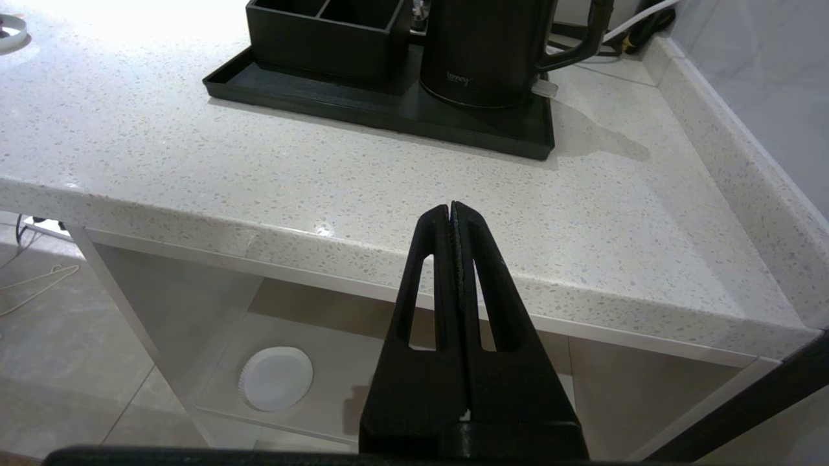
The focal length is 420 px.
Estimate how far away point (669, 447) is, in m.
0.432
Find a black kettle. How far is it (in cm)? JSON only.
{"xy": [488, 57], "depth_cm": 41.7}
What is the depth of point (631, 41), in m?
0.621
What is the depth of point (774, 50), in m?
0.406
